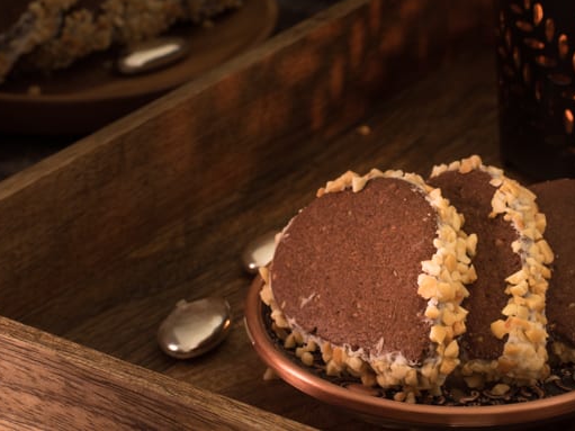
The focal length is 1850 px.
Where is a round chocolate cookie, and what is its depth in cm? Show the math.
Pixel: (500, 275)
Opposite edges: (479, 158), (515, 380)
Size in the image = √((515 − 479)² + (380 − 158)²) = 225 px
Physical size ≈ 5.7 cm
Distance from the camera = focal length × physical size / size in the image = 1850 × 5.7 / 225 = 46.9 cm
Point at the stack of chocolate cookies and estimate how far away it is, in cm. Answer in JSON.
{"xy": [454, 277], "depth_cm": 45.9}
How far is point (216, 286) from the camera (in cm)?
54.8
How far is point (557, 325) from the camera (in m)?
0.472
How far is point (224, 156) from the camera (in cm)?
58.6
